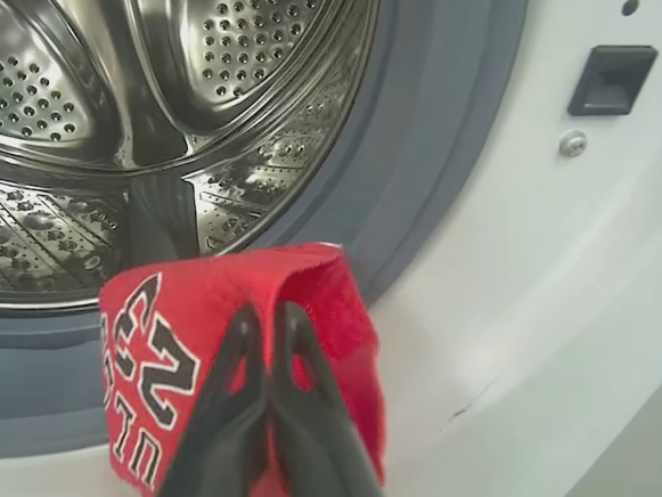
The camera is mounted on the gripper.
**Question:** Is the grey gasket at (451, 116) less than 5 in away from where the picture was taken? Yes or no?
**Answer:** no

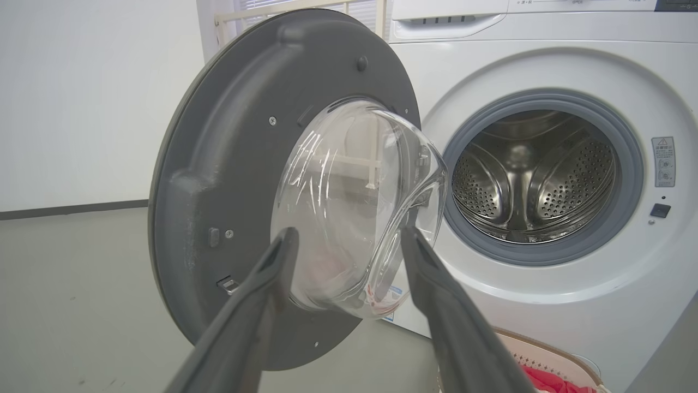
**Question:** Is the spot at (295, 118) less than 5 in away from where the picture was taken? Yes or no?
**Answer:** no

